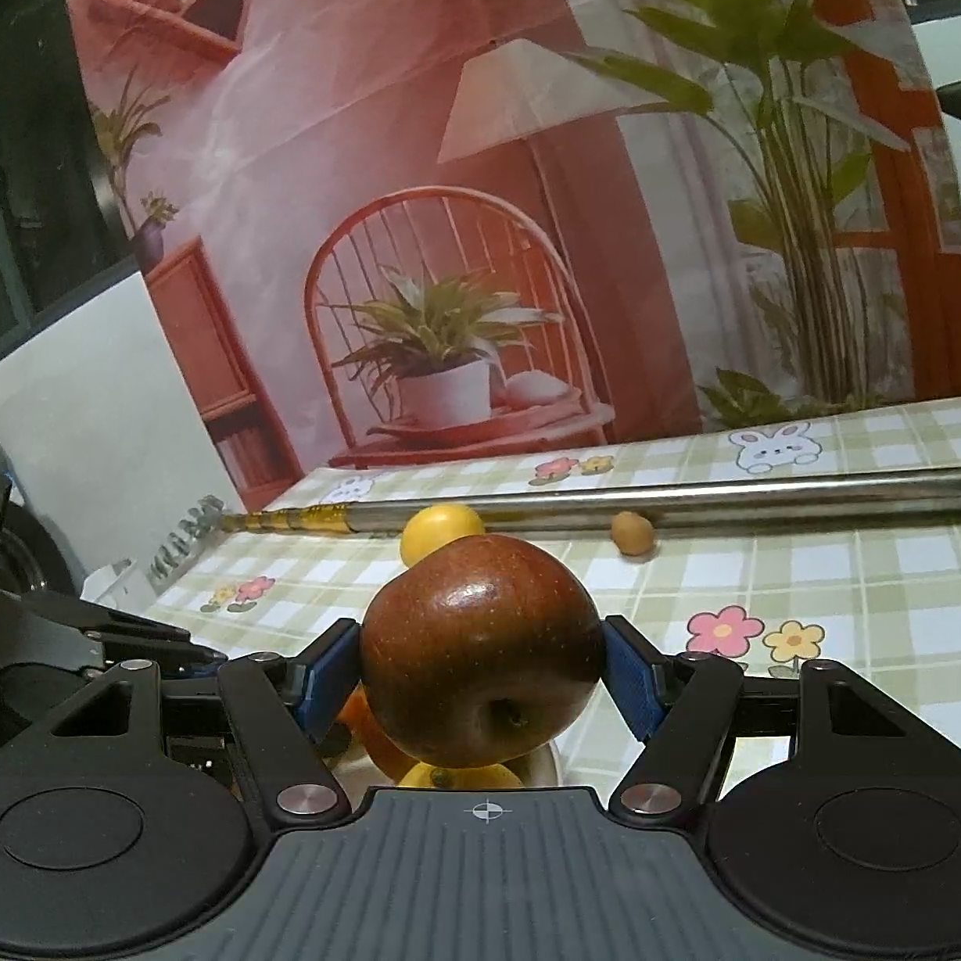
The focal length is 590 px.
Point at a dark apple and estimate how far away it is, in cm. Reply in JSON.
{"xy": [481, 651], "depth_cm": 11.3}
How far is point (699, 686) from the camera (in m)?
0.086
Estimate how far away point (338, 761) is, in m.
0.278
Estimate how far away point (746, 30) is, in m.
0.436
